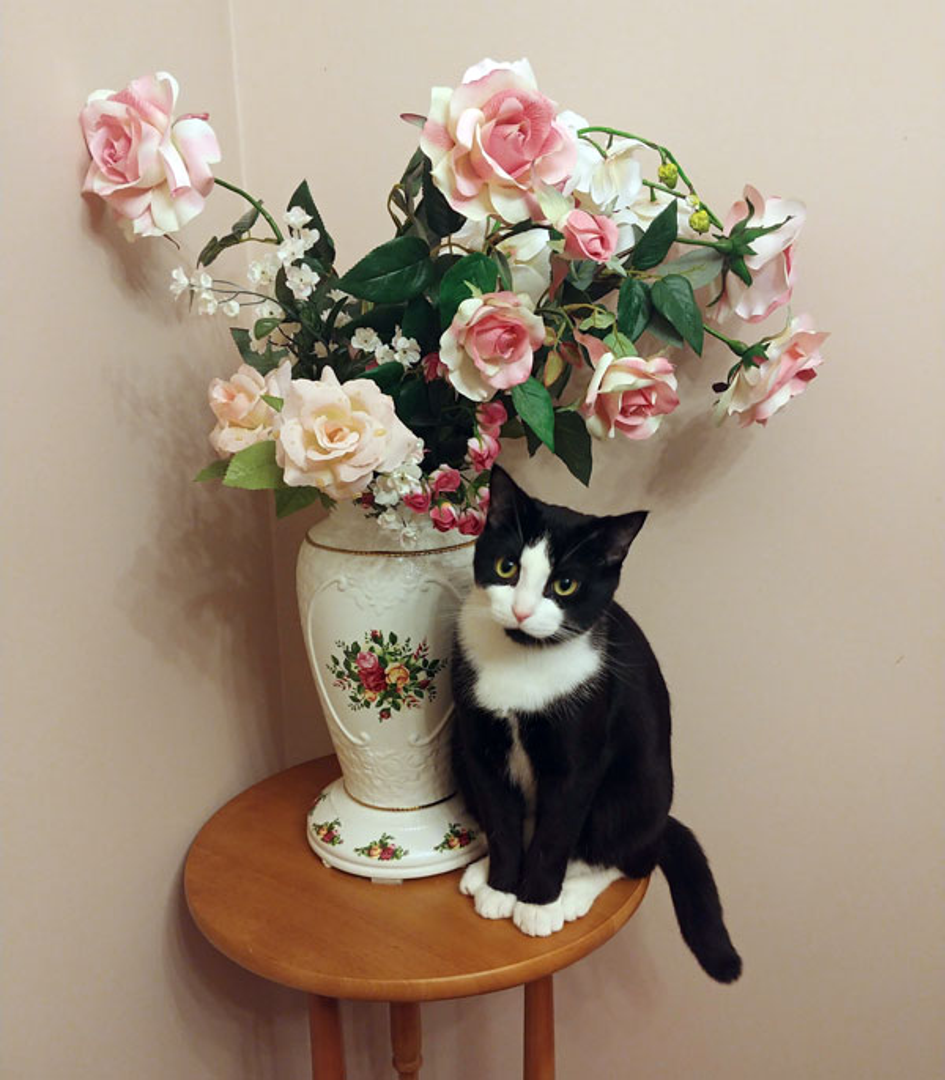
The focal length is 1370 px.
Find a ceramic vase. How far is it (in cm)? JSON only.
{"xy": [385, 695], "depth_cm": 102.7}
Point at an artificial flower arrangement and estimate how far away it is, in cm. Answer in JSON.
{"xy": [465, 299], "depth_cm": 90.3}
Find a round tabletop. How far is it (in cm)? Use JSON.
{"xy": [358, 912], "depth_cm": 100.6}
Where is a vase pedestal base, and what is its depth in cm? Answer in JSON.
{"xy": [391, 836], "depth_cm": 105.2}
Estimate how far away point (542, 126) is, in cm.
88.5
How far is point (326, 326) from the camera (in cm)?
98.8
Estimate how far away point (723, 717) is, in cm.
118.4
